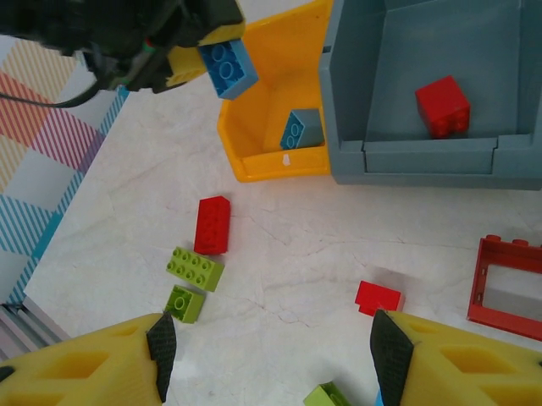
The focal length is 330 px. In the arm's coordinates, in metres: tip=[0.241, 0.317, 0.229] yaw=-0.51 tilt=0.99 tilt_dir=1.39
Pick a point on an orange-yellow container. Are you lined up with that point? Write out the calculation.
Orange-yellow container: pixel (254, 161)
Spot straight below the gripper: (392, 352)
Offset right in the image ≈ -0.103 m
Offset up in the image ≈ 0.186 m
Image right, in the arm's axes = (cos(yaw), sin(yaw)) = (cos(-0.51), sin(-0.51)) = (0.873, -0.488)
Image up, in the arm's axes = (-sin(yaw), cos(yaw)) = (0.488, 0.873)
Move = offset right * image right + offset up * image up = -0.103 * (0.873, -0.488) + 0.186 * (0.488, 0.873) = (0.001, 0.213) m
New position = tip + move = (0.241, 0.317) + (0.001, 0.213) = (0.242, 0.530) m
Length of the move = sqrt(0.001^2 + 0.213^2) = 0.213 m
Lined up (within 0.02 m)? 0.213 >= 0.02, so no
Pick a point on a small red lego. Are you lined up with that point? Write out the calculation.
Small red lego: pixel (378, 296)
Spot straight below the gripper: (392, 352)
Offset right in the image ≈ 0.000 m
Offset up in the image ≈ 0.039 m
Image right, in the arm's axes = (cos(yaw), sin(yaw)) = (cos(-0.51), sin(-0.51)) = (0.873, -0.488)
Image up, in the arm's axes = (-sin(yaw), cos(yaw)) = (0.488, 0.873)
Move = offset right * image right + offset up * image up = 0.000 * (0.873, -0.488) + 0.039 * (0.488, 0.873) = (0.019, 0.034) m
New position = tip + move = (0.241, 0.317) + (0.019, 0.034) = (0.260, 0.351) m
Length of the move = sqrt(0.019^2 + 0.034^2) = 0.039 m
Lined up (within 0.02 m)? 0.039 >= 0.02, so no
